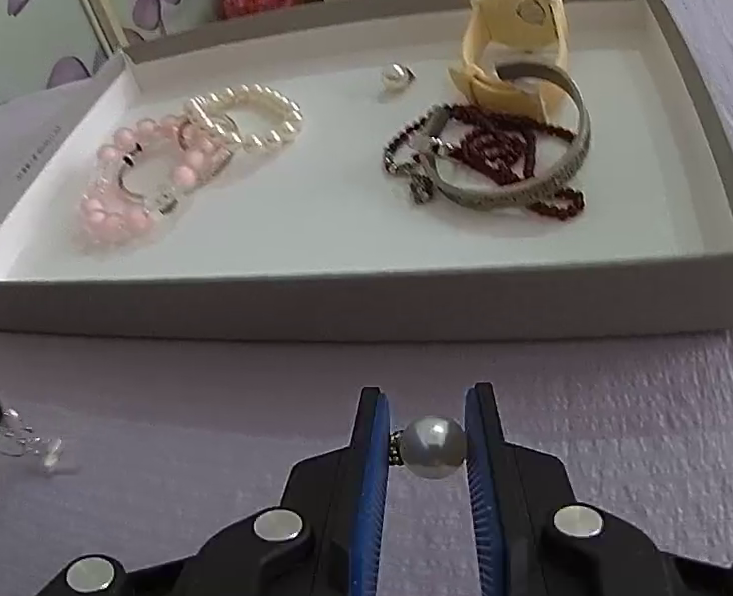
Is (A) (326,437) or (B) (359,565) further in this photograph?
(A) (326,437)

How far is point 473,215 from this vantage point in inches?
8.68

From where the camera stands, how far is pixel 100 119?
343 mm

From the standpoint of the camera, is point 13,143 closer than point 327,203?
No

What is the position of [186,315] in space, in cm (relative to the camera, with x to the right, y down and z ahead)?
(-6.0, 0.6, 20.1)

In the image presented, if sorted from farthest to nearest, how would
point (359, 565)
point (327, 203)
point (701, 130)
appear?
point (327, 203) > point (701, 130) > point (359, 565)

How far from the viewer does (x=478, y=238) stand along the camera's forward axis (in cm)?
21.3

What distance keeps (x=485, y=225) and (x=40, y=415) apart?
0.184 metres

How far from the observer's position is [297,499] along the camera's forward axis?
0.090 metres

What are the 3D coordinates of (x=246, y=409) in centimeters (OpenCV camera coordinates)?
(-3.8, 3.5, 19.3)

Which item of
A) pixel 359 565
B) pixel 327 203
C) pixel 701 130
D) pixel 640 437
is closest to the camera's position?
pixel 359 565

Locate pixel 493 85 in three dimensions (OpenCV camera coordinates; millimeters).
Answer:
(51, -87, 239)

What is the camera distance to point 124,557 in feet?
0.546

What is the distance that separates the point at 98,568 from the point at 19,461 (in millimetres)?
162

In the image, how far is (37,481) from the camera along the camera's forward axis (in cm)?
19.3

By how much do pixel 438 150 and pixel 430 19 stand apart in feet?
0.359

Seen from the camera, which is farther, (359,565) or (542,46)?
(542,46)

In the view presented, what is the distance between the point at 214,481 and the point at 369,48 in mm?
245

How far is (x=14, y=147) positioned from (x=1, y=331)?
20.4 cm

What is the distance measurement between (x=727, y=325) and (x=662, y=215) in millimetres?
53

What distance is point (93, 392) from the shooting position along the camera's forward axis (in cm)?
21.4

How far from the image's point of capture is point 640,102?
9.48 inches

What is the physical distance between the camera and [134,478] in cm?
18.5
